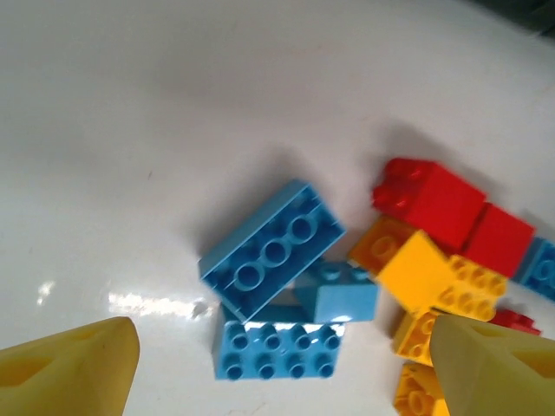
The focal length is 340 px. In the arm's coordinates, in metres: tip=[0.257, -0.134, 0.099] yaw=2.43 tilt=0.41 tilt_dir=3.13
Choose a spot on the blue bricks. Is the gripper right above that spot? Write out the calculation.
Blue bricks: pixel (274, 251)
Spot straight below the gripper: (239, 262)
Offset right in the image ≈ 0.016 m
Offset up in the image ≈ 0.002 m
Image right, in the arm's axes = (cos(yaw), sin(yaw)) = (cos(2.43), sin(2.43)) = (-0.757, 0.653)
Image up, in the arm's axes = (-sin(yaw), cos(yaw)) = (-0.653, -0.757)
Move = offset right × image right + offset up × image up = 0.016 × (-0.757, 0.653) + 0.002 × (-0.653, -0.757) = (-0.013, 0.009) m
Goal = tip + move = (0.257, -0.134) + (-0.013, 0.009) = (0.244, -0.125) m
Distance to move = √((-0.013)² + 0.009²) = 0.016 m
Lined up (within 0.02 m)? 0.016 < 0.02, so yes
